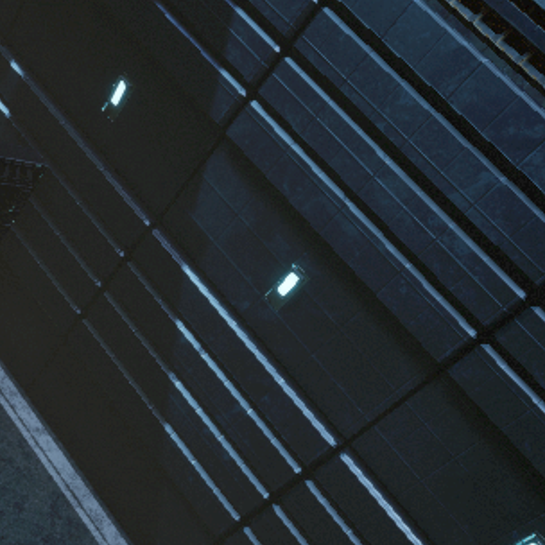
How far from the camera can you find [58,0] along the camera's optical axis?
43.2 ft

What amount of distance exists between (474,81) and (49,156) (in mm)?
9009

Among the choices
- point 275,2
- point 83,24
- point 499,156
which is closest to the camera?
point 499,156

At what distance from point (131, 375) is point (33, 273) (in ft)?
11.8

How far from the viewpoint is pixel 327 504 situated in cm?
1076

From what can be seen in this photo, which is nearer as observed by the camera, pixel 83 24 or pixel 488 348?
pixel 488 348

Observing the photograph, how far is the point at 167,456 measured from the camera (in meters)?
12.1

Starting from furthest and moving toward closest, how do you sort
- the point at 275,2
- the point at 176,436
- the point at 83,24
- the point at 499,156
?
the point at 83,24 > the point at 176,436 > the point at 275,2 > the point at 499,156

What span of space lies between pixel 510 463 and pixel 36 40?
43.0 ft

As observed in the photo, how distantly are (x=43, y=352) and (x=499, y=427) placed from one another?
10312 millimetres

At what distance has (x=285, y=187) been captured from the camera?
10958 mm

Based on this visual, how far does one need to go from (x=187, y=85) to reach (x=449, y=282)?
6190 mm

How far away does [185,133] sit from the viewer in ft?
39.3

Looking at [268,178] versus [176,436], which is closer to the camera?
[268,178]

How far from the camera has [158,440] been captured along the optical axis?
1219cm

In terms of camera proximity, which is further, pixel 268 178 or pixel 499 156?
pixel 268 178

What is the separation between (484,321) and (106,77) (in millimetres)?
9053

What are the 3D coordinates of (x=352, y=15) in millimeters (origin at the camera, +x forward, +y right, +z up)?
(10498, 1216, 4122)

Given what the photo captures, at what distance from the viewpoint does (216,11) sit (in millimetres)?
11438

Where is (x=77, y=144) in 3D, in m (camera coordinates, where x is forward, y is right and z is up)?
(12.80, -4.35, 2.74)

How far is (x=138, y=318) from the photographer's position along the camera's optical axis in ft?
40.4

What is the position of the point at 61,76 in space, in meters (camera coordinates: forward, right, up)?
(13.19, -4.78, 4.28)

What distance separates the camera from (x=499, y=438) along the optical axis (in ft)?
32.1
